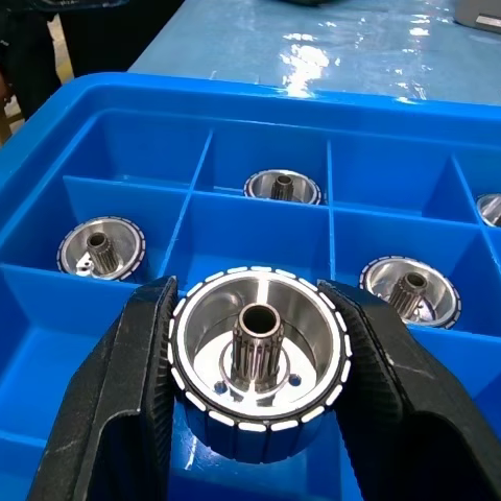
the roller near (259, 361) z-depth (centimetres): 7.5
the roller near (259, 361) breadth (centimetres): 3.3
